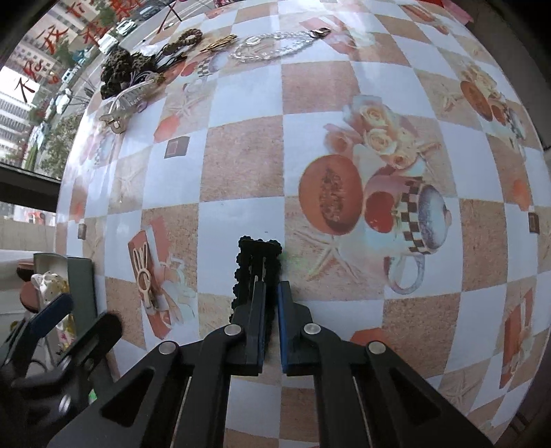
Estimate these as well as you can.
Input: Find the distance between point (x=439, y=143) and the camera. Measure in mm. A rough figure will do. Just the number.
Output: 111
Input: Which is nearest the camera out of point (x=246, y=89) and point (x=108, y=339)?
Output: point (x=108, y=339)
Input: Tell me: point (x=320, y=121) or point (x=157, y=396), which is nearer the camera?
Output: point (x=157, y=396)
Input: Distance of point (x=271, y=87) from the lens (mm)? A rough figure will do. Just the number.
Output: 148
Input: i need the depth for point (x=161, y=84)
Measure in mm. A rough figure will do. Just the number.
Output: 187
